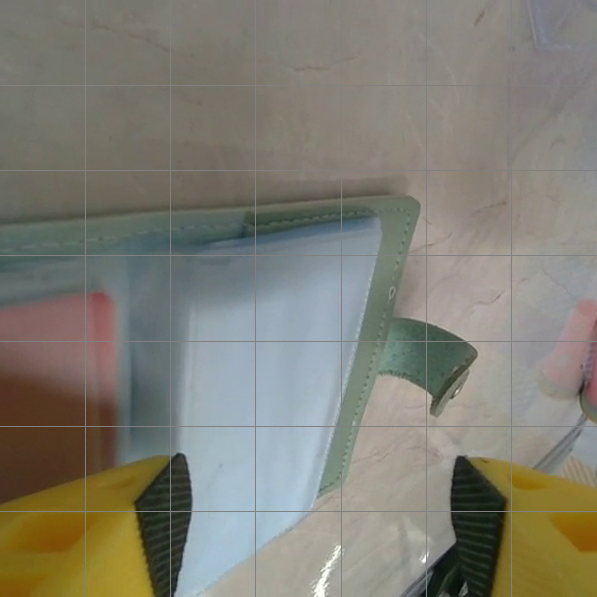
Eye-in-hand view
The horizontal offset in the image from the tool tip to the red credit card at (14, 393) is 4.7 centimetres to the left.
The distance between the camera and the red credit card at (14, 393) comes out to 7.5 centimetres.
